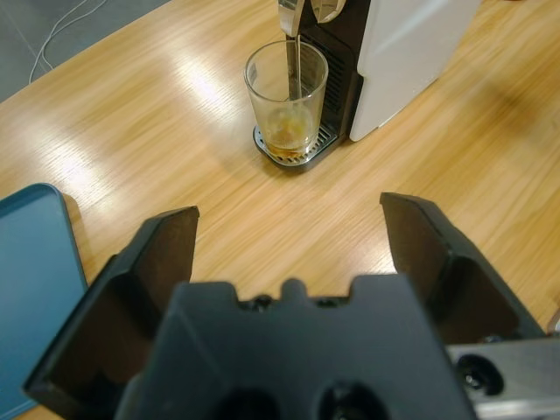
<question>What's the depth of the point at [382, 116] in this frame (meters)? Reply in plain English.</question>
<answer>Roughly 0.310 m.</answer>
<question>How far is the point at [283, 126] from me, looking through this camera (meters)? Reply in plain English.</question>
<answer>Close to 0.242 m.</answer>
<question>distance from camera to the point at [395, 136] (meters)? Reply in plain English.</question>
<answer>Looks like 0.321 m.</answer>
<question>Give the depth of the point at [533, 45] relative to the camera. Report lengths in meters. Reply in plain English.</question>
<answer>0.367 m.</answer>
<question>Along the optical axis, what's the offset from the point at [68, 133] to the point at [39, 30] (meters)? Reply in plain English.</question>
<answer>It's 1.270 m deeper.</answer>
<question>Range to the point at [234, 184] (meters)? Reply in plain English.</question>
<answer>About 0.308 m.</answer>
